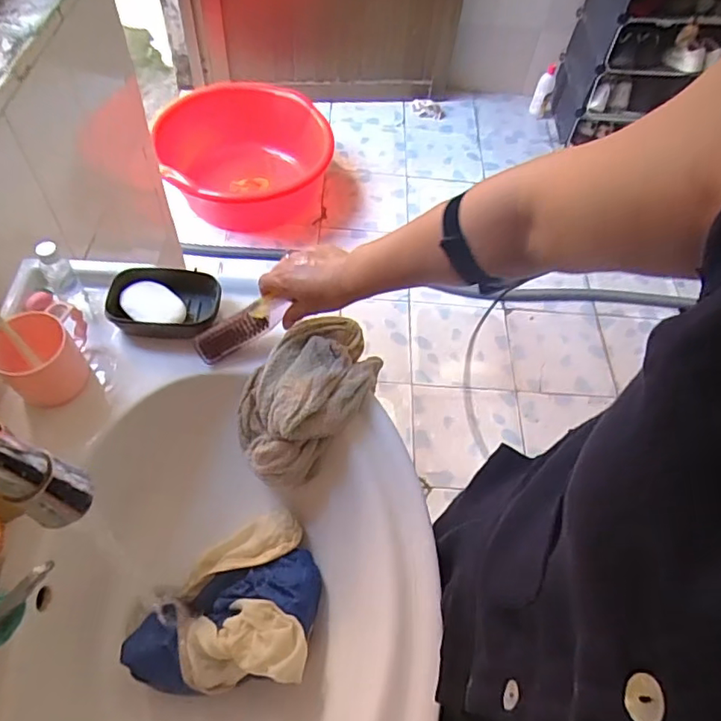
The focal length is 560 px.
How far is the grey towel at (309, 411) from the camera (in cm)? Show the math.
Edges: (357, 322), (251, 467)
Real size ≈ 21.0 cm
Apparent size = √((357 − 251)² + (467 − 322)²) = 180 px
Depth = focal length × real size ÷ apparent size = 560 × 21.0 ÷ 180 = 65.3 cm
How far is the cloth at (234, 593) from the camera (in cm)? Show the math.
Edges: (121, 646), (309, 646)
Real size ≈ 20.0 cm
Apparent size = 309 − 121 = 188 px
Depth = focal length × real size ÷ apparent size = 560 × 20.0 ÷ 188 = 59.6 cm
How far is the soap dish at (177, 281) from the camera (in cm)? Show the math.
Edges: (105, 299), (219, 308)
Real size ≈ 14.2 cm
Apparent size = √((219 − 105)² + (308 − 299)²) = 114 px
Depth = focal length × real size ÷ apparent size = 560 × 14.2 ÷ 114 = 69.8 cm
